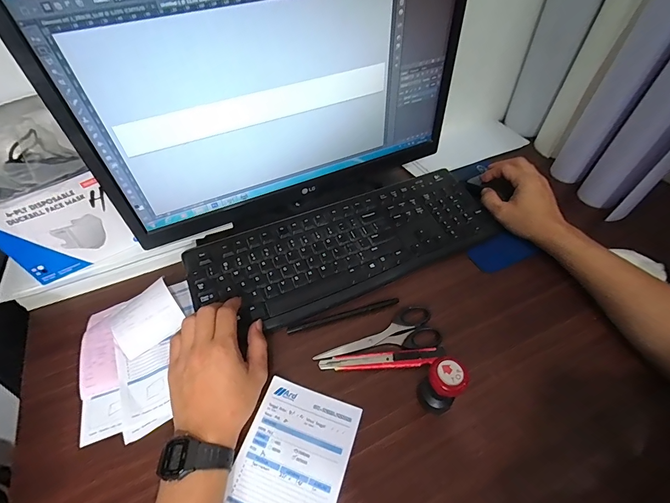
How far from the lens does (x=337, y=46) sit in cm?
42.3

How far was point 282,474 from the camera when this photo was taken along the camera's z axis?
328mm

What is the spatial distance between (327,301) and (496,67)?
59.8 cm

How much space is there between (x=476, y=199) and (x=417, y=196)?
0.305 ft

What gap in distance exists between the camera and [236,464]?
333mm

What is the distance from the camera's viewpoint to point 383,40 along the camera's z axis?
38.1cm

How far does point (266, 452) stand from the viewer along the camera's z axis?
1.116 feet

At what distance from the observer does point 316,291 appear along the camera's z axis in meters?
0.441

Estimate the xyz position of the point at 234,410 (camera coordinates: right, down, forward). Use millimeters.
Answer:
(-98, 154, 327)

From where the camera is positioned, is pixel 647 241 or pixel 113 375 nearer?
pixel 113 375

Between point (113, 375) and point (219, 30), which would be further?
point (219, 30)

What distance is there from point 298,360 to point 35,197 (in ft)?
1.066

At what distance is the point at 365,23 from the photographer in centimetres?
38.5

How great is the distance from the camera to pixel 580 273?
1.461ft

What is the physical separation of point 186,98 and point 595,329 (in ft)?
2.083

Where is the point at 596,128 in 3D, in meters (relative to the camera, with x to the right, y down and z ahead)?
(0.364, -0.171, 0.470)

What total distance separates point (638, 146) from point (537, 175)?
0.374 ft

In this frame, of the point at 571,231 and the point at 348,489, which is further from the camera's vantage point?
the point at 571,231

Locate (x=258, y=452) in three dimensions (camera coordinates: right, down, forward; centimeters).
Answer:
(-7.7, 20.3, 33.9)

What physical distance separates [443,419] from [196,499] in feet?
0.795

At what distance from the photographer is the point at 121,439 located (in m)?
0.348

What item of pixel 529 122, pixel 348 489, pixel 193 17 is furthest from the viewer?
pixel 529 122

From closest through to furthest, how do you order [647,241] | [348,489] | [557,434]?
[348,489]
[557,434]
[647,241]
